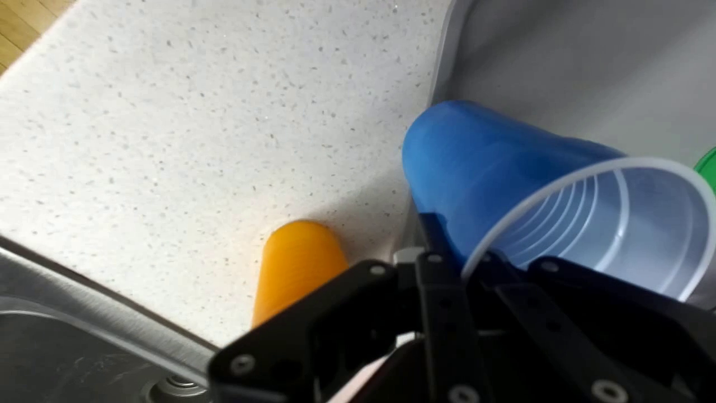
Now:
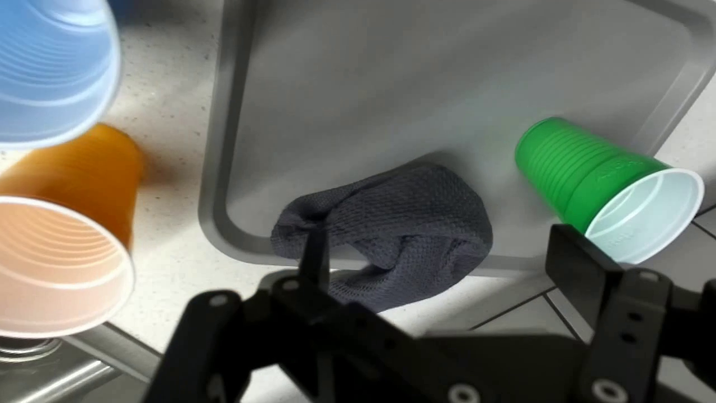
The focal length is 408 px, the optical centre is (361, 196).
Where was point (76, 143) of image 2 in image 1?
[309, 250]
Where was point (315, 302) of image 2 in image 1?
on the gripper
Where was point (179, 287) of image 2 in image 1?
hidden
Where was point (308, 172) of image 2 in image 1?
hidden
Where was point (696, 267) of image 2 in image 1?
out of view
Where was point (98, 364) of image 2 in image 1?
out of view
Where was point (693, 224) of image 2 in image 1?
out of view
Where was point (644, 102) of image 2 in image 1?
out of view
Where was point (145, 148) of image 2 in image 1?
[342, 235]
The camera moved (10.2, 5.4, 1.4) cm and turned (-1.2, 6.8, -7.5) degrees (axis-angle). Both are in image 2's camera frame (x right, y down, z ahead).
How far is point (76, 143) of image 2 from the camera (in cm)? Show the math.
In image 1: (309, 250)
Lens distortion: small
With the camera's turn undone = (309, 250) rotated by (1.2, -6.8, 7.5) degrees = (253, 232)
Disparity in x = 253 - 76 = 177 px
Pixels from centre = 253 - 361 = -108 px
Depth = (focal length * move right - pixels from centre * move ahead) / disparity = (408 * 10.2 - (-108) * 1.4) / 177 = (4161.6 - (-151.2)) / 177 = 4312.8 / 177 = 24.4 cm
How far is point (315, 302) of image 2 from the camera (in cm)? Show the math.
In image 1: it moves with the camera, so can't triangulate
Depth by eye: about 10.4 cm
